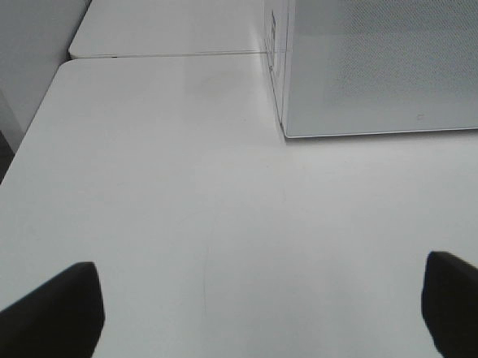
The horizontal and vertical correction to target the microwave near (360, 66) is 0.125 m right and 0.026 m up.
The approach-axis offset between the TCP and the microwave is 0.382 m.
